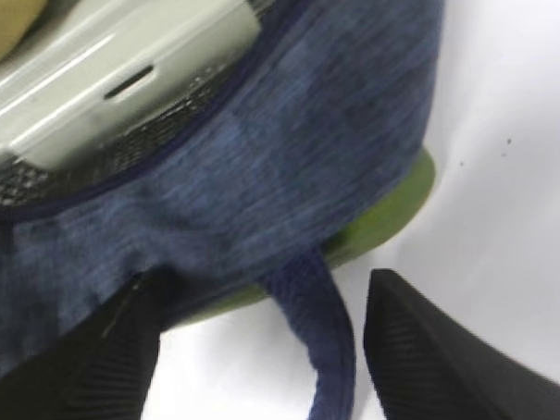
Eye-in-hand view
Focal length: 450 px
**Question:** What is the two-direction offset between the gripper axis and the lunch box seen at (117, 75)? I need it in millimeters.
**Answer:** 44 left, then 51 up

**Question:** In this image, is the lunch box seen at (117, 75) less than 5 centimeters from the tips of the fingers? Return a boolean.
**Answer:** False

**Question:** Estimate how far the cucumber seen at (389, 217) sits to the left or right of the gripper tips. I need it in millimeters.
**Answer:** 44 right

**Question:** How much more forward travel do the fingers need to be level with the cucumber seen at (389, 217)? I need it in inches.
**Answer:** 1.4

